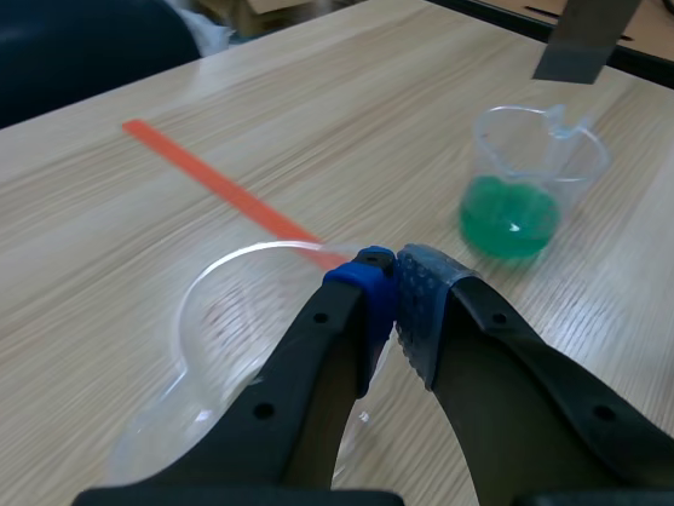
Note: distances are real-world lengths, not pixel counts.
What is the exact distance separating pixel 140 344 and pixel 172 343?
0.019 m

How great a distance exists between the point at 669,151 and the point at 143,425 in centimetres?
55.5

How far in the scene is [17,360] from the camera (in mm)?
285

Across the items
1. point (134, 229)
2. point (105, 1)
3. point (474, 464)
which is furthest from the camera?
point (105, 1)

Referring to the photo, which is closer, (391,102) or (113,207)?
(113,207)

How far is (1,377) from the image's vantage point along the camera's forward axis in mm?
277

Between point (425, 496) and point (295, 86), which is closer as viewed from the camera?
point (425, 496)

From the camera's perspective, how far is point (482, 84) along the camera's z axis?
0.570 meters

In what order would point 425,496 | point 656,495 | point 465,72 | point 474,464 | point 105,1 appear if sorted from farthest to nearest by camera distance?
1. point 465,72
2. point 105,1
3. point 425,496
4. point 474,464
5. point 656,495

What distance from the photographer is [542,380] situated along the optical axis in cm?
7.2

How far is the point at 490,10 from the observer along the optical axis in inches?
29.88

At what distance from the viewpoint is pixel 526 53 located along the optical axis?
645 mm

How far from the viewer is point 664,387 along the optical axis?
0.293 metres

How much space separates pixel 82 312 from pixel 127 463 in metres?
0.109

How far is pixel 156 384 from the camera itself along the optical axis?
0.278 m

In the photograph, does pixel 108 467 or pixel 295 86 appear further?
pixel 295 86

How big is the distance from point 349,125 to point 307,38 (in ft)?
0.716

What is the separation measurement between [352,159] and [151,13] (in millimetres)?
312

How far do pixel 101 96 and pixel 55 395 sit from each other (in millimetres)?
337

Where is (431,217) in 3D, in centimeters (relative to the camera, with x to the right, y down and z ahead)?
(7.8, -3.0, 39.1)

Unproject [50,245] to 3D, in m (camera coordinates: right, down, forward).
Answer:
(-0.205, -0.006, 0.348)

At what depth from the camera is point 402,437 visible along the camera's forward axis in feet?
0.861

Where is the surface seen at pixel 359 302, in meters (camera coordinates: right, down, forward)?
(0.005, 0.011, 0.104)
